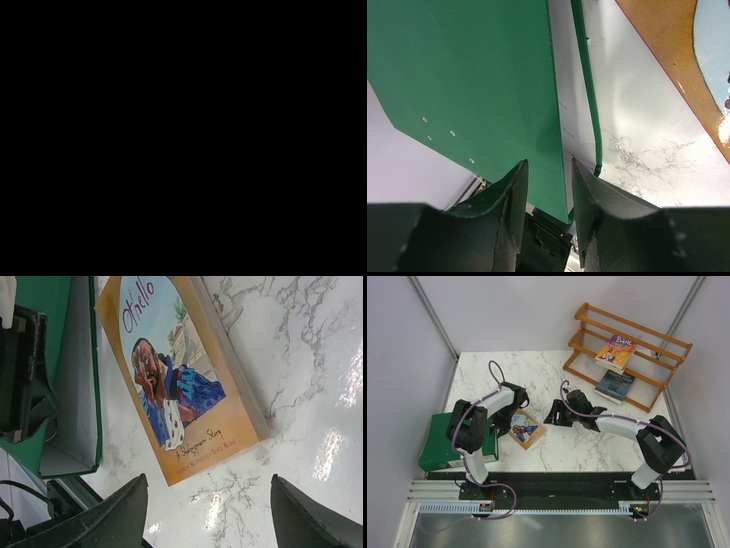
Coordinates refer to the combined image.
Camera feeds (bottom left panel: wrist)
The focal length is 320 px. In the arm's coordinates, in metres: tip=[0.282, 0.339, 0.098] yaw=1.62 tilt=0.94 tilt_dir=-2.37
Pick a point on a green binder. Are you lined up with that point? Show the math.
Green binder: pixel (54, 291)
Where the gripper would land if lowered vertically: (296, 450)
Gap right in the image ≈ -0.253 m
Gap up in the image ≈ 0.130 m
Image right, in the arm's axes = (cos(yaw), sin(yaw)) = (cos(1.62), sin(1.62)) = (-0.049, 0.999)
Image up, in the arm's axes = (-sin(yaw), cos(yaw)) = (-0.999, -0.049)
Move = gap right × image right + gap up × image up = -0.253 × (-0.049, 0.999) + 0.130 × (-0.999, -0.049) = (-0.117, -0.259) m
New position = tip + move = (0.282, 0.339) + (-0.117, -0.259) = (0.165, 0.080) m
Length of the move = √((-0.117)² + (-0.259)²) = 0.284 m
Lined up (within 0.02 m)? 0.284 ≥ 0.02, so no
